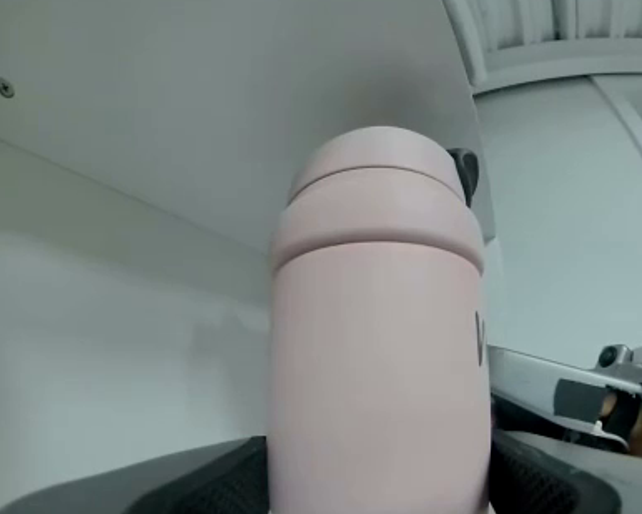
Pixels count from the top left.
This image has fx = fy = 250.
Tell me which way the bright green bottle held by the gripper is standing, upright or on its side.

It's upright, but it's pink, not green.

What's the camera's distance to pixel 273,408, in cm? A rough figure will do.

6 centimetres

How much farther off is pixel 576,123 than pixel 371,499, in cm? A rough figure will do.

64 centimetres

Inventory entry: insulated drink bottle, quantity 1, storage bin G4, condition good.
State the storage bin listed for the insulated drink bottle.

Bin G4

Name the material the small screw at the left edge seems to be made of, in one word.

Metal

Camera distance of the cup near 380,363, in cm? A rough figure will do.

5 centimetres

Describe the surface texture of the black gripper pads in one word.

Textured

